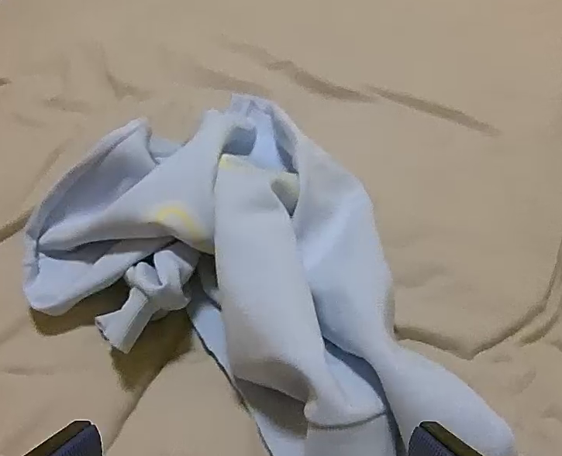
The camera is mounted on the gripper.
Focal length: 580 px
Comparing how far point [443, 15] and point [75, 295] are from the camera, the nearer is point [75, 295].
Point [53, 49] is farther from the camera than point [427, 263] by 0.383 m.
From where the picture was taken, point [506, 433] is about 0.316 m away.
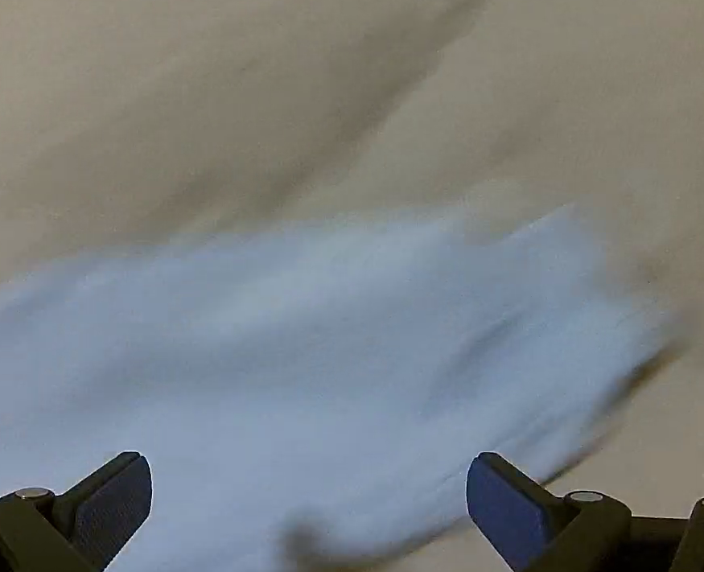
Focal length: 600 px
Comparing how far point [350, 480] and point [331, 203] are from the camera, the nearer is point [350, 480].
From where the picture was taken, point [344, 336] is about 0.242 m away.
